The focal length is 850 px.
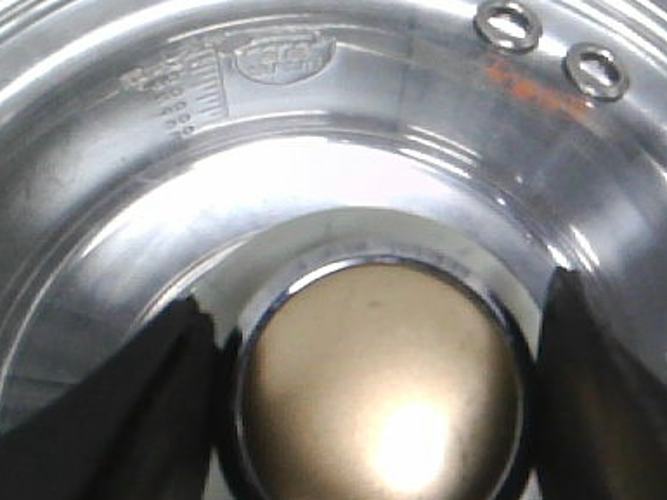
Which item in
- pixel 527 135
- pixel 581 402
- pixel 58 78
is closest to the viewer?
pixel 581 402

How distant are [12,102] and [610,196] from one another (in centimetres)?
14.8

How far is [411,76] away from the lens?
8.75 inches

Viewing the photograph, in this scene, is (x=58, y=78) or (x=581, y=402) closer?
(x=581, y=402)

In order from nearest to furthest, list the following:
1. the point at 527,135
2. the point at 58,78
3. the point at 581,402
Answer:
the point at 581,402
the point at 58,78
the point at 527,135

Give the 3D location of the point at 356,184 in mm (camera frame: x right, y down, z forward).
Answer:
(6, -19, 244)

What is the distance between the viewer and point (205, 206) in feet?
0.783

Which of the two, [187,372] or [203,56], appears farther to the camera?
[203,56]

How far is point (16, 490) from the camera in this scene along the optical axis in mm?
76

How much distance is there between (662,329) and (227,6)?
138mm

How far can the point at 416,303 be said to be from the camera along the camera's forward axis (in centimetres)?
11.5

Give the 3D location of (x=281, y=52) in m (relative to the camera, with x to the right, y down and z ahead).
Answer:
(-0.014, -0.051, 0.219)

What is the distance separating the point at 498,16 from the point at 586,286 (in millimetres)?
78

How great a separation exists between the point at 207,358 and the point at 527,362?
0.142ft

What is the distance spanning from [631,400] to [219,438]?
0.173ft

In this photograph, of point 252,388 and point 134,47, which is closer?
point 252,388

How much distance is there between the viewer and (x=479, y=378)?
11.2 cm

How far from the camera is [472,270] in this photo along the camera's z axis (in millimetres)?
116

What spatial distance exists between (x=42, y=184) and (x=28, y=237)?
14 mm

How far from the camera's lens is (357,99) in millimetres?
232

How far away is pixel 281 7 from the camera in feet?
0.684

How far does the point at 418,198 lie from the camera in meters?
0.242

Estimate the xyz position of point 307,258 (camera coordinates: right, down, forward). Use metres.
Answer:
(-0.004, 0.001, 0.118)
